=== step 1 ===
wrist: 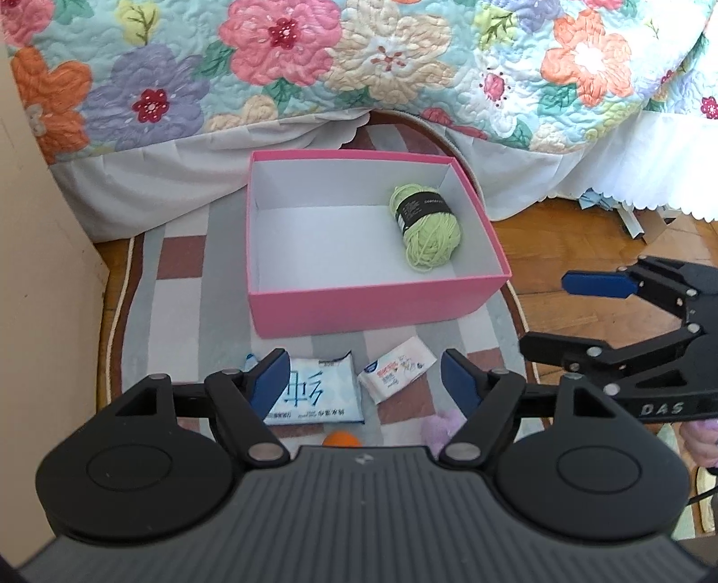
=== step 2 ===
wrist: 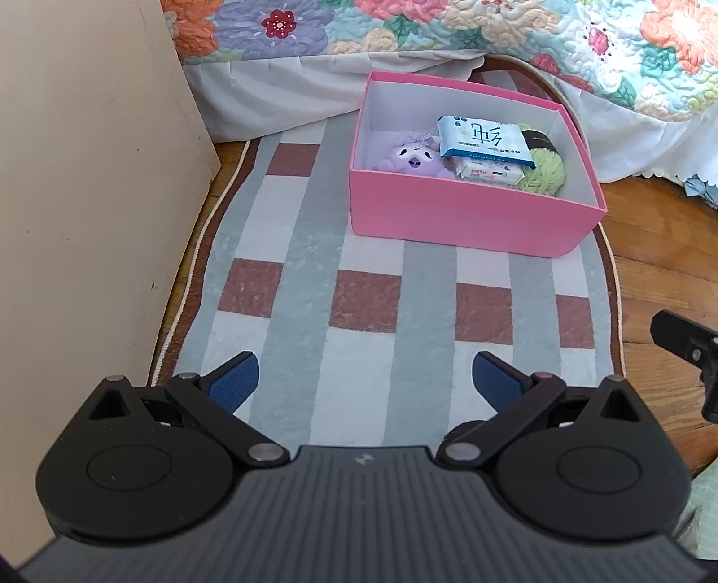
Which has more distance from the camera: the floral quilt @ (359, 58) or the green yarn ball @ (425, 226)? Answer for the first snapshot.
the green yarn ball
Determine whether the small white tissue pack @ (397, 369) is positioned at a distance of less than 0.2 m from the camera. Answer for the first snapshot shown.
no
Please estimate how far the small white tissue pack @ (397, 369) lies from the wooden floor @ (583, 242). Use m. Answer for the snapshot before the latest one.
around 0.538 m
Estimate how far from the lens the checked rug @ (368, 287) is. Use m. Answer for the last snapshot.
around 0.368 m
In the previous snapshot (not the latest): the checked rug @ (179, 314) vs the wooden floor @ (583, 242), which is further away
the wooden floor
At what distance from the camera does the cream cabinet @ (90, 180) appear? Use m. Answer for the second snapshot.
around 0.211 m
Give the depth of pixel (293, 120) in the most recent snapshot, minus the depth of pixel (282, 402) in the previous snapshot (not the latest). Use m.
0.146 m
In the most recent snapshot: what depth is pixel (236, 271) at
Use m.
around 0.378 m
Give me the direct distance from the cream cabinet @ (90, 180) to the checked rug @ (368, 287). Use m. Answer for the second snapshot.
around 0.305 m
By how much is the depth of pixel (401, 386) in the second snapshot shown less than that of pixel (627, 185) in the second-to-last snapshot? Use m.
0.190 m
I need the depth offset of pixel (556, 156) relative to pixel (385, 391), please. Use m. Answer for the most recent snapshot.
around 0.055 m
